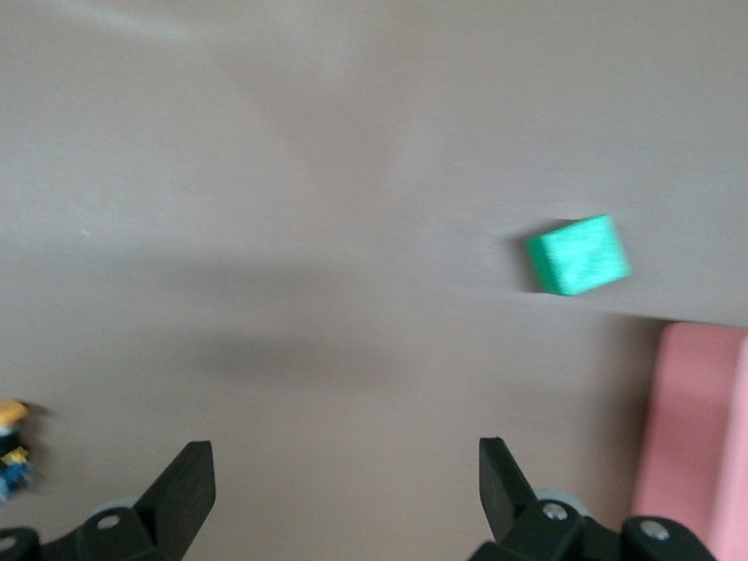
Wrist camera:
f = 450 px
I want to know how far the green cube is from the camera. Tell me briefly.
Along the camera's viewing axis, the green cube is 33.4cm out.
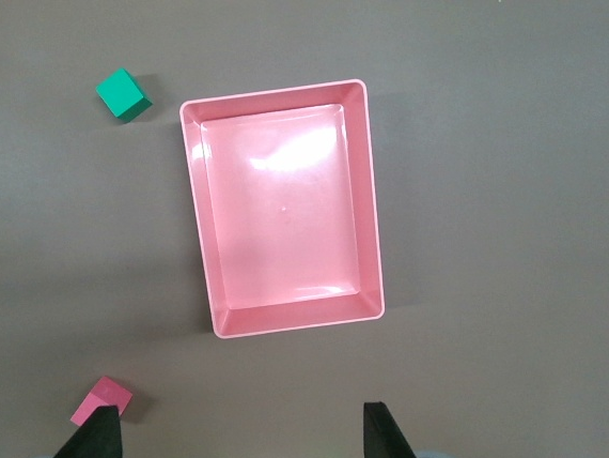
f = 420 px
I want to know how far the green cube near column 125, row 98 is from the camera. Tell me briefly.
Along the camera's viewing axis, the green cube near column 125, row 98 is 56.9cm out.
